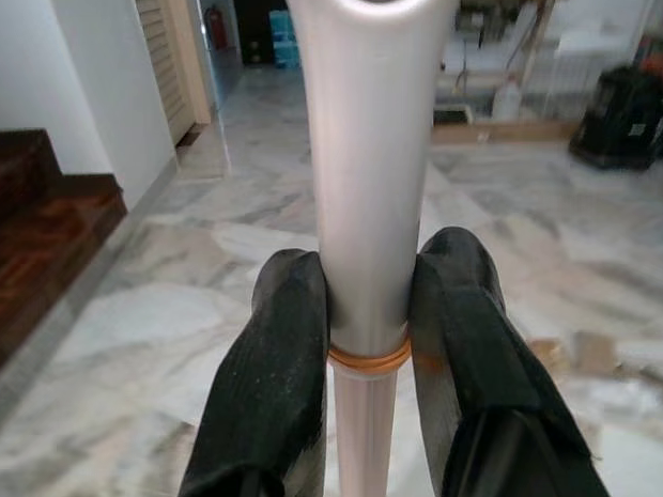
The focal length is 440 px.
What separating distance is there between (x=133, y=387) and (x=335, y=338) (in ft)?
3.54

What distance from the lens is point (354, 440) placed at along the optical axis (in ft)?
0.42

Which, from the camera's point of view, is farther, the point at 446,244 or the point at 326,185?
the point at 446,244

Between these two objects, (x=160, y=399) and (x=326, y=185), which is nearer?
(x=326, y=185)

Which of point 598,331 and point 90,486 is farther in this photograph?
point 598,331

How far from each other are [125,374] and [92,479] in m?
0.25

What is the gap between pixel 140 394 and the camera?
1.00m

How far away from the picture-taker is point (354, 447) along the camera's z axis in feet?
0.43

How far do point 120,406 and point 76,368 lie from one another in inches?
7.50

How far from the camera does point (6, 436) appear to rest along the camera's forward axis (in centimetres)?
93.6

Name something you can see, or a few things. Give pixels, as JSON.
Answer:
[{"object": "orange ring", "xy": [367, 360]}]

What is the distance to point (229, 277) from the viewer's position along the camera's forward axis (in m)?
1.35

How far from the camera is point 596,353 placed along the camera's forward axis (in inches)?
40.32

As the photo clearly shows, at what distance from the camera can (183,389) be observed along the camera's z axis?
1.01 metres

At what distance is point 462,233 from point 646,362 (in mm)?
1178

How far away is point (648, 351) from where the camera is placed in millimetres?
1054

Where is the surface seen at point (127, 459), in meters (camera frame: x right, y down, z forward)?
(-0.414, 0.429, 0.888)

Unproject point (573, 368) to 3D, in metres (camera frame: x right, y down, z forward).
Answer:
(0.566, 0.280, 1.011)
